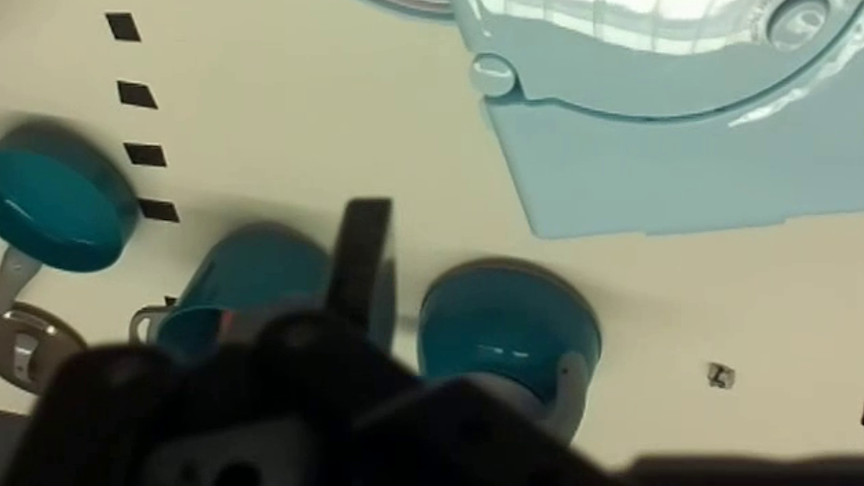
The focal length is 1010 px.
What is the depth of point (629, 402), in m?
0.732
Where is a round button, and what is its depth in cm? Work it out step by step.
Pixel: (800, 15)
Endpoints: (769, 39), (828, 0)
Apparent span = sqrt((828 - 769)^2 + (39 - 0)^2) = 71 px
True span ≈ 1.9 cm
Distance from the camera = focal length * true span / apparent span = 1010 * 1.9 / 71 = 27.0 cm
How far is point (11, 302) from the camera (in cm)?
77.7
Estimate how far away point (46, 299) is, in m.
0.801
